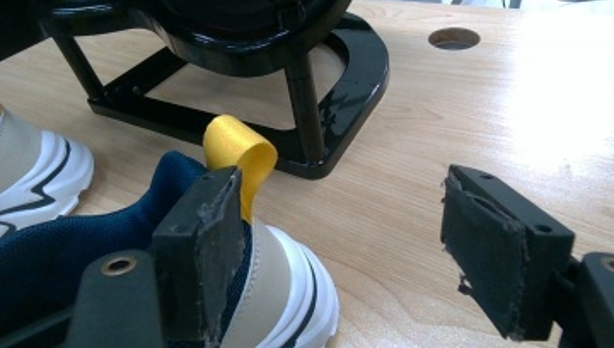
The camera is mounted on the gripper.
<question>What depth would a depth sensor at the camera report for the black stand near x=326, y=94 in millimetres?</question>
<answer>Close to 309 millimeters.</answer>
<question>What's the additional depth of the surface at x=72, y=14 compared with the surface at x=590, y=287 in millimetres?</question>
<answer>200 millimeters.</answer>
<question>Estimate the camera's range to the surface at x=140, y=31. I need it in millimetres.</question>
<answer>Approximately 506 millimeters.</answer>
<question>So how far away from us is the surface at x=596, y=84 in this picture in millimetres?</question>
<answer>Looks like 288 millimeters.</answer>
